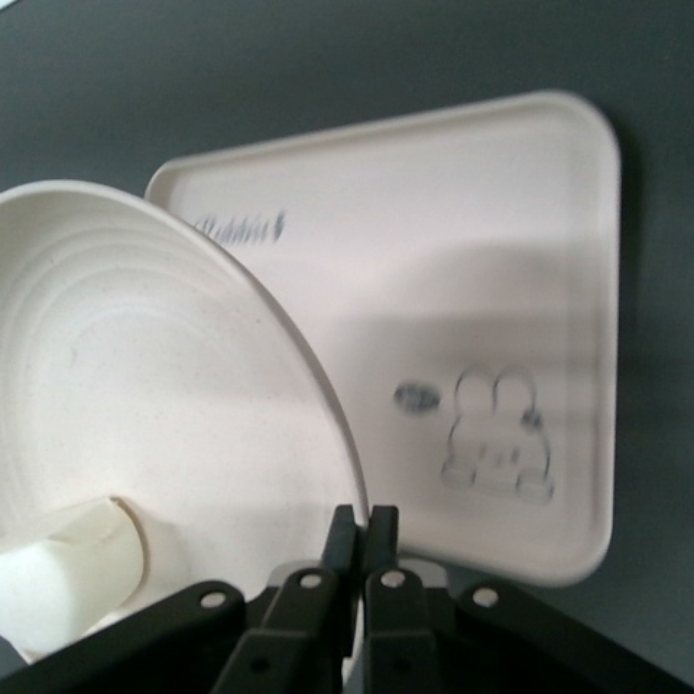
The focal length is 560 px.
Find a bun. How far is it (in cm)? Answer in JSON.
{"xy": [58, 571], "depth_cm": 20.8}
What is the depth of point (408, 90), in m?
0.278
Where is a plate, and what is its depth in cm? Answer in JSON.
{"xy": [99, 363], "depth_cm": 19.9}
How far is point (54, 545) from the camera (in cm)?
20.8
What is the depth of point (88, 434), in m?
0.208
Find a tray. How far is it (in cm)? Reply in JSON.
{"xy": [503, 260], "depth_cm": 26.3}
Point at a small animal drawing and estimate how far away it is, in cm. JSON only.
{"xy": [499, 438], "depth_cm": 27.8}
